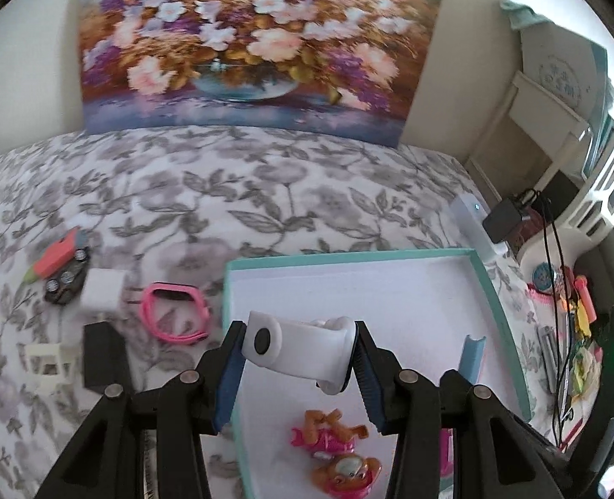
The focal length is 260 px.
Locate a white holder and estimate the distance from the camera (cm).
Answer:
(297, 349), 9.0 cm

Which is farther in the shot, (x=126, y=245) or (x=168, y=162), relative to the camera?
(x=168, y=162)

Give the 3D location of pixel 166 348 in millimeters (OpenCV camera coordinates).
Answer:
(-113, 79, 176)

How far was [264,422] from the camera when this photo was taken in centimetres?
15.9

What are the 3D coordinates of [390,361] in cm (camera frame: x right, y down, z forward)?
(3.0, 4.0, 8.4)

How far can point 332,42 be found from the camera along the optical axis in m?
0.29

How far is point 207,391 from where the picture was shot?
6.8 centimetres

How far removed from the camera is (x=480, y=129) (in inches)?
18.37

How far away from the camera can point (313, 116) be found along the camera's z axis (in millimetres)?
382

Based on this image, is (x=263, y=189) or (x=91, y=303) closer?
(x=91, y=303)

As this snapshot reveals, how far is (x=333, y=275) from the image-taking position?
0.24 meters

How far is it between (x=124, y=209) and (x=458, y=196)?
0.46m

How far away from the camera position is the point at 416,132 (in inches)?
18.78

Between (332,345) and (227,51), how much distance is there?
0.40 m

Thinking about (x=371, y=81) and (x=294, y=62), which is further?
(x=371, y=81)

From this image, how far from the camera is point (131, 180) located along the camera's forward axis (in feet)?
0.89

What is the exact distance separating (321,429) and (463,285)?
0.23m

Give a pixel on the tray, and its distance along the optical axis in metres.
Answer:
(496, 305), 0.241 metres

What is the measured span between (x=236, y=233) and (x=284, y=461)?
0.21 metres
